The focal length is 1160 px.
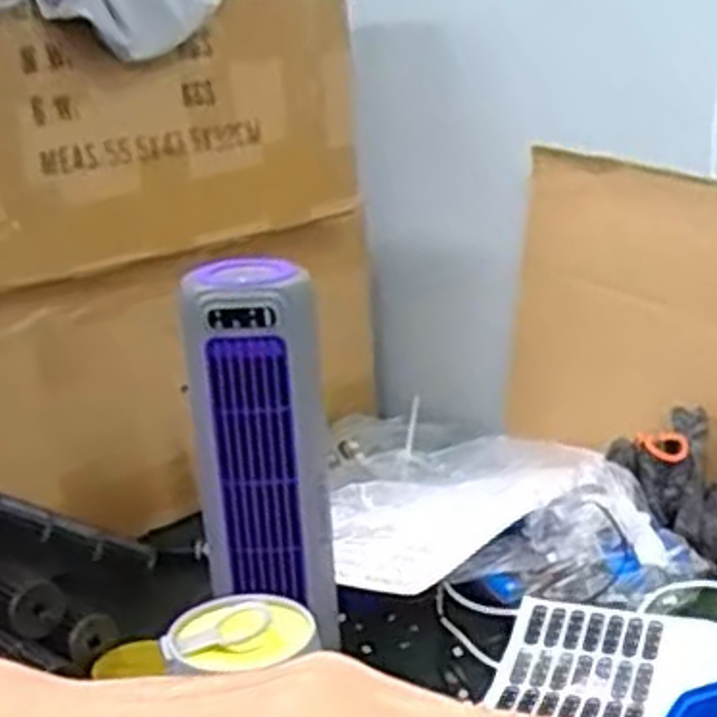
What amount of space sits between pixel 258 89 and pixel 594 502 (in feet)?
1.575

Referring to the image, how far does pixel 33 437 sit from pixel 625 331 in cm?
52.4

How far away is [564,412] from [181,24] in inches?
19.03

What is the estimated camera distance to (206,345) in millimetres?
746

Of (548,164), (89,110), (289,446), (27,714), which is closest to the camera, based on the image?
(27,714)

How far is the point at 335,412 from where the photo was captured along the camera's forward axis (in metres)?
1.334

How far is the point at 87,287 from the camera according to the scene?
101.1 cm

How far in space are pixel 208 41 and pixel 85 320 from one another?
0.844 feet

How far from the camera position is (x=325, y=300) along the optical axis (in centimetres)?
120.7

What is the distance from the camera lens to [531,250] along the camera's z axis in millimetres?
1132

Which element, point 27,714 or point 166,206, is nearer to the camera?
point 27,714

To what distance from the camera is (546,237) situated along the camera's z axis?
1.112 meters

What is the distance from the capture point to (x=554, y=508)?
2.976 feet

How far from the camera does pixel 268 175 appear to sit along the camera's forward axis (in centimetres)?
111.9

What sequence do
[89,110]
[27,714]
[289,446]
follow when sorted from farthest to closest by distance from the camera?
[89,110] → [289,446] → [27,714]

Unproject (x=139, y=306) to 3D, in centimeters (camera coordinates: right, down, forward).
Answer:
(-19.7, -4.4, 107.9)

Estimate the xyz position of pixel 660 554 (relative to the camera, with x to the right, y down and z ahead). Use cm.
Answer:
(24.7, 15.9, 92.3)

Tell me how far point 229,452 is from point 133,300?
32.6cm

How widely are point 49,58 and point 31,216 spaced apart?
118 mm

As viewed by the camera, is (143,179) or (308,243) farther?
(308,243)

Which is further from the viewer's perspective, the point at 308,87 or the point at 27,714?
the point at 308,87

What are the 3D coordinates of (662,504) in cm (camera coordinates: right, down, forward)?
(26.2, 12.5, 97.9)

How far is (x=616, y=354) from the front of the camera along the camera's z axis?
1066 mm
